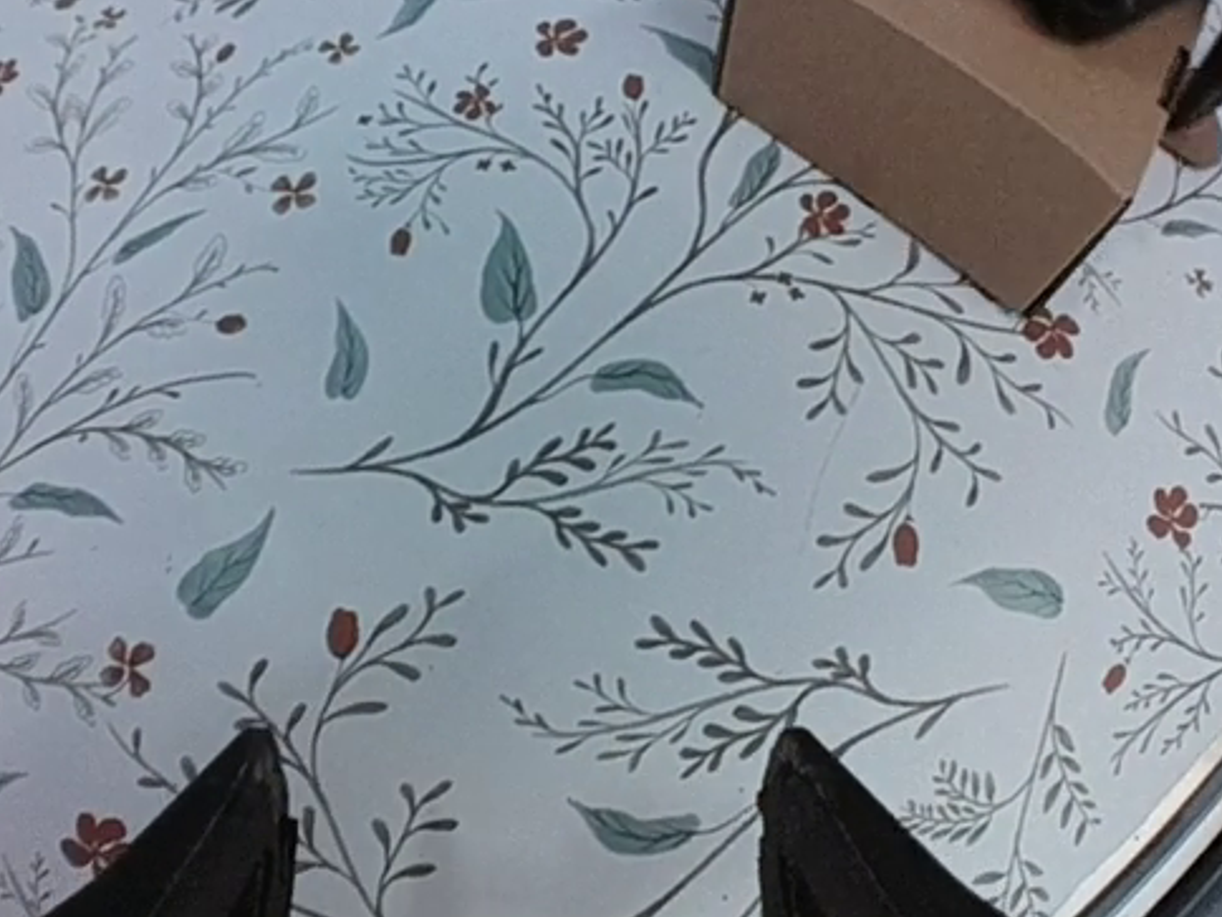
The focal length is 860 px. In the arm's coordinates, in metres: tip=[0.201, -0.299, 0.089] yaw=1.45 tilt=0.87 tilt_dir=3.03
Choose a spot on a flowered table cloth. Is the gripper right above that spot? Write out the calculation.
Flowered table cloth: pixel (281, 311)
Spot straight below the gripper: (531, 748)
Error right in the image ≈ -0.065 m
Error up in the image ≈ 0.105 m
Image right, in the arm's axes = (cos(yaw), sin(yaw)) = (cos(1.45), sin(1.45)) = (0.121, 0.993)
Image up, in the arm's axes = (-sin(yaw), cos(yaw)) = (-0.993, 0.121)
Move = error right * image right + error up * image up = -0.065 * (0.121, 0.993) + 0.105 * (-0.993, 0.121) = (-0.112, -0.052) m
Goal = tip + move = (0.201, -0.299) + (-0.112, -0.052) = (0.089, -0.351) m
Distance to move = sqrt((-0.112)^2 + (-0.052)^2) = 0.123 m
Lined up (within 0.02 m)? 0.123 >= 0.02, so no
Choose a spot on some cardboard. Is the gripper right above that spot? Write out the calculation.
Cardboard: pixel (879, 46)
Spot straight below the gripper: (531, 748)
Error right in the image ≈ 0.083 m
Error up in the image ≈ 0.147 m
Image right, in the arm's axes = (cos(yaw), sin(yaw)) = (cos(1.45), sin(1.45)) = (0.121, 0.993)
Image up, in the arm's axes = (-sin(yaw), cos(yaw)) = (-0.993, 0.121)
Move = error right * image right + error up * image up = 0.083 * (0.121, 0.993) + 0.147 * (-0.993, 0.121) = (-0.136, 0.100) m
Goal = tip + move = (0.201, -0.299) + (-0.136, 0.100) = (0.065, -0.199) m
Distance to move = sqrt((-0.136)^2 + 0.100^2) = 0.169 m
Lined up (within 0.02 m)? 0.169 >= 0.02, so no
